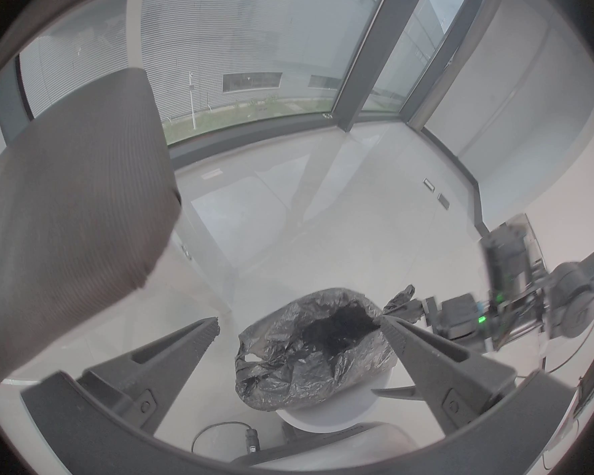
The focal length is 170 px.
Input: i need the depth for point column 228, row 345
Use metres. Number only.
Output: 0.368
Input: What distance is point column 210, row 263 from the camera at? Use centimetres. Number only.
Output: 45.7
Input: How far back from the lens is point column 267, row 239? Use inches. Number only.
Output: 21.2
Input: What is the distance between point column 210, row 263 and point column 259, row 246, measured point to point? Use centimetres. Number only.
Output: 15.2
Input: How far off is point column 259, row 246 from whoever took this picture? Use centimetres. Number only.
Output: 51.9
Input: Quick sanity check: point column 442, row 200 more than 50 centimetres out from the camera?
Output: yes
